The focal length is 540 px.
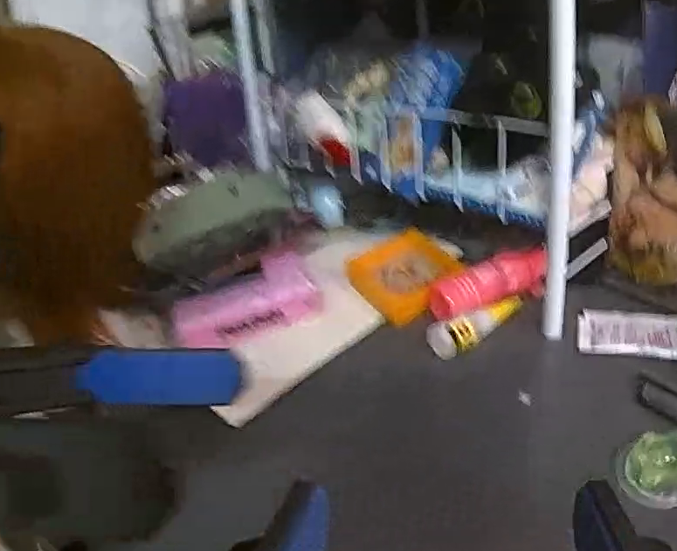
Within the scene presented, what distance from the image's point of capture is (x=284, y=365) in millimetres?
369

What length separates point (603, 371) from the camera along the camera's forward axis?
12.04 inches

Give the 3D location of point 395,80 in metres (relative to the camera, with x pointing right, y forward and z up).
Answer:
(0.041, 0.425, 0.163)

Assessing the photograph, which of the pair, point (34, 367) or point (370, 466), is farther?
point (370, 466)

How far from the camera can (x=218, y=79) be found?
62.8 cm

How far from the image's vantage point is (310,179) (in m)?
0.533

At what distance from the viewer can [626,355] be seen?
313mm

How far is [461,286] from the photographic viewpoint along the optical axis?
0.368 metres

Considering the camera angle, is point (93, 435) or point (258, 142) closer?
point (93, 435)

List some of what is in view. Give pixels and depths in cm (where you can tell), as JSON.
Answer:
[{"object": "pink-red bottle", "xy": [488, 279], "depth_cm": 37.3}, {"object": "orange container", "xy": [401, 276], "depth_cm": 41.1}, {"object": "pink box", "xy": [245, 305], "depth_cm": 39.2}, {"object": "white wire rack", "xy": [559, 66]}, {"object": "small yellow bottle", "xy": [472, 324], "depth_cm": 34.8}]

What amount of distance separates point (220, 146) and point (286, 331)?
0.339 m

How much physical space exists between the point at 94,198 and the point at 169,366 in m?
0.218

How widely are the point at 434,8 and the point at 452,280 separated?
0.412 metres

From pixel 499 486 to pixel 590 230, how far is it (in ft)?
0.691

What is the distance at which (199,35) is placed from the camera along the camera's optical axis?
683mm

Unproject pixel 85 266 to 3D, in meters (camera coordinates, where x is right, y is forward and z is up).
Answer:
(-0.180, 0.349, 0.012)

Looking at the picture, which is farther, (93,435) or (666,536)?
(666,536)

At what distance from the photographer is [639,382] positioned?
0.289 meters
